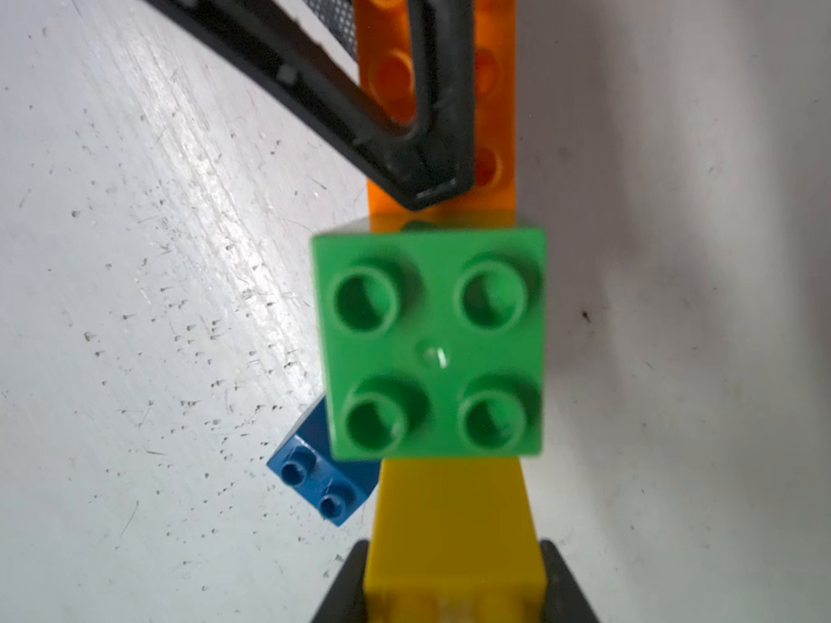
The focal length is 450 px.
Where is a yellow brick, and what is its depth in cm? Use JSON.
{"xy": [454, 579], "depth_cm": 7.3}
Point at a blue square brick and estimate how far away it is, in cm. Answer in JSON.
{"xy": [335, 485], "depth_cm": 14.6}
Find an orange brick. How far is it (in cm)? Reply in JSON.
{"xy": [497, 69], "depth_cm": 8.2}
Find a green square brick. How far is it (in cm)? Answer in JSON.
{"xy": [458, 336], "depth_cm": 6.6}
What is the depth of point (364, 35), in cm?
7.8
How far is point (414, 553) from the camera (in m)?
0.077
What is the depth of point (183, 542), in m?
0.189
